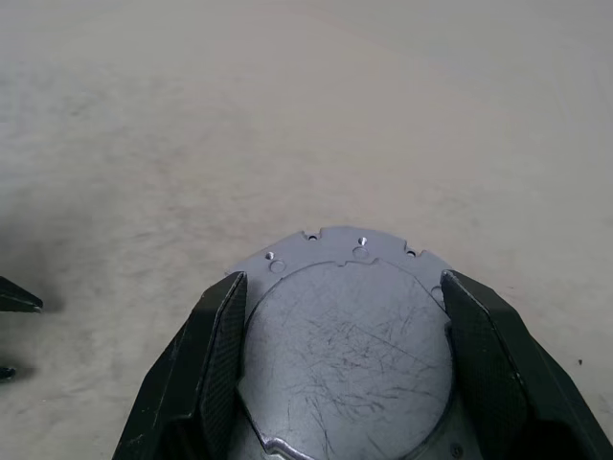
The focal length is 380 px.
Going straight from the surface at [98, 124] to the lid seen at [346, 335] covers seventeen centimetres.
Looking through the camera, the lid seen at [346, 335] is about nine centimetres away.
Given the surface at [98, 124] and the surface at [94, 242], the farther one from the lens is the surface at [98, 124].
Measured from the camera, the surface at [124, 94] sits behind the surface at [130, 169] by four centimetres.
